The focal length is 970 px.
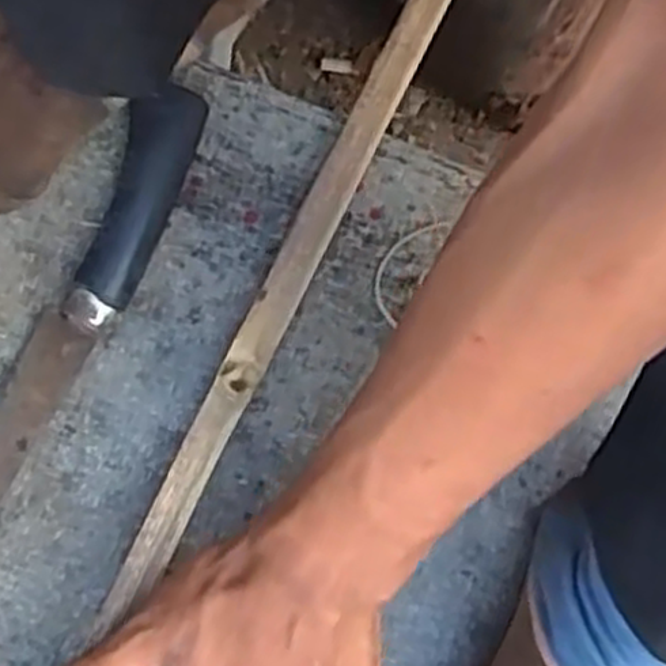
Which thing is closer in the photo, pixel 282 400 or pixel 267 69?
pixel 282 400

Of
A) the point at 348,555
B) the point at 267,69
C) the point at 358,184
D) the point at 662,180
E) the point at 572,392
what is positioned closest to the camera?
the point at 662,180

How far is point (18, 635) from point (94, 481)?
74 mm

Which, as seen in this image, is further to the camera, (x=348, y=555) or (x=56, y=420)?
(x=56, y=420)

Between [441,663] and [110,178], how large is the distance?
26.8 centimetres

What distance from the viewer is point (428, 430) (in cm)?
30.6

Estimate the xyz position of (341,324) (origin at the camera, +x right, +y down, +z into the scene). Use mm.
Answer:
(4, -4, 450)

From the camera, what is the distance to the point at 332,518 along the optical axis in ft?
1.076

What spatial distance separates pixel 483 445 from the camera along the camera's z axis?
1.008 ft

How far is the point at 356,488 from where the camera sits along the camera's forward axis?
0.321 m

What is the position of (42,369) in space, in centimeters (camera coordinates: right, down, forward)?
(-13.1, 1.6, 42.7)

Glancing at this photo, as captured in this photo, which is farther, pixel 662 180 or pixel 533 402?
pixel 533 402

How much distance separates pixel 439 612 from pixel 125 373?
0.176 m

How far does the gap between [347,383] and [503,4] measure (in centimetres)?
29.8

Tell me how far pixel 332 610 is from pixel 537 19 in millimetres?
416

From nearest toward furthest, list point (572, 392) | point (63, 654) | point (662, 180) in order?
point (662, 180) < point (572, 392) < point (63, 654)

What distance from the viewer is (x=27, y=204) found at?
45.0cm

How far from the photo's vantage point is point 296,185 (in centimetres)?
46.4

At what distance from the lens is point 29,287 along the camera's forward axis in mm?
442

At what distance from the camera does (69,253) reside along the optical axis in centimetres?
44.7

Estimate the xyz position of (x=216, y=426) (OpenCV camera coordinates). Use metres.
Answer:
(-0.050, 0.040, 0.412)

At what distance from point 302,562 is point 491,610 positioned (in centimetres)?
11.9

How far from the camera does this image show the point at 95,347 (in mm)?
436
